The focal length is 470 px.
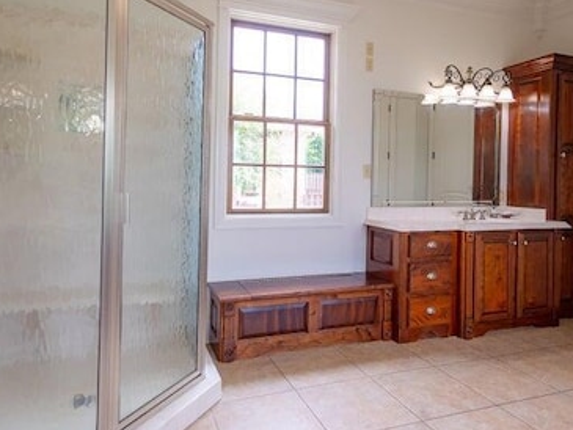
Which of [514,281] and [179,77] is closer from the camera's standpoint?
[179,77]

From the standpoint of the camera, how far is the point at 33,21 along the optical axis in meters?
1.79

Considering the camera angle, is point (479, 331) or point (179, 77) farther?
point (479, 331)

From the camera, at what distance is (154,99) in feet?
7.04

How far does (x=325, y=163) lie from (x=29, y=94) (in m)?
2.20

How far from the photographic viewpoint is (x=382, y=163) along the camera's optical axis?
3708 millimetres

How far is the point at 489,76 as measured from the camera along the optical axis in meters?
3.87

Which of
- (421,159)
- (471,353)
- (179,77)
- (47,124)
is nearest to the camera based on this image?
(47,124)

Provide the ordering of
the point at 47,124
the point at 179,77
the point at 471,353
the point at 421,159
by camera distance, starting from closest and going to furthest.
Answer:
the point at 47,124 < the point at 179,77 < the point at 471,353 < the point at 421,159

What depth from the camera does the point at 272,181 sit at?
3.50 meters

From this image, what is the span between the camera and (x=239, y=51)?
3341 mm

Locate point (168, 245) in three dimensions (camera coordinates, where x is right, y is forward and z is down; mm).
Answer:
(-558, 2335, 138)

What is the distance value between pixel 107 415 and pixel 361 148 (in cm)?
249

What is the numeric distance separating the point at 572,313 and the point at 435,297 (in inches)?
57.0

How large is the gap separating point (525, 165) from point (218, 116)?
257 cm

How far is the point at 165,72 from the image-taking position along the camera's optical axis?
2199 millimetres

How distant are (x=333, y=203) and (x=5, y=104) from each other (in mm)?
2299

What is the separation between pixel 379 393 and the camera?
8.46ft

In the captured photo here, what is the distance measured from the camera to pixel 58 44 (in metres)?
1.82

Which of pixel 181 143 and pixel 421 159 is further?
pixel 421 159

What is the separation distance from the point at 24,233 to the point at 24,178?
208mm

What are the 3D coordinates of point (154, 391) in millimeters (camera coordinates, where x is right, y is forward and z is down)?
(-575, 2215, 774)

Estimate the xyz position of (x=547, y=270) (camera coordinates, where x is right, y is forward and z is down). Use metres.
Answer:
(2.05, 3.59, 0.43)
